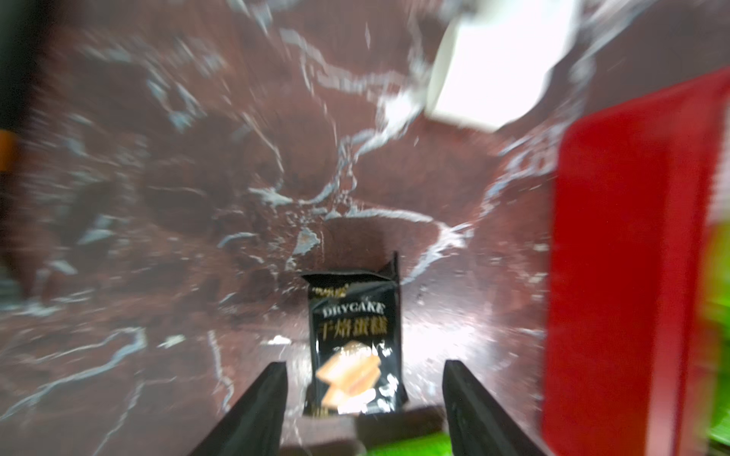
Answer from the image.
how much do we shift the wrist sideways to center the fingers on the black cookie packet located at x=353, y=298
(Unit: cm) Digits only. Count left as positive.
+0.5
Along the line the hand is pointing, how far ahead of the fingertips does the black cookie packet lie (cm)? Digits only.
2.4
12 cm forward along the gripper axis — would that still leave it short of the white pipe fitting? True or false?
false
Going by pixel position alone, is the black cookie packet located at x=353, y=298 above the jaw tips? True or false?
true
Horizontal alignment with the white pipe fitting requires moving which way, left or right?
right
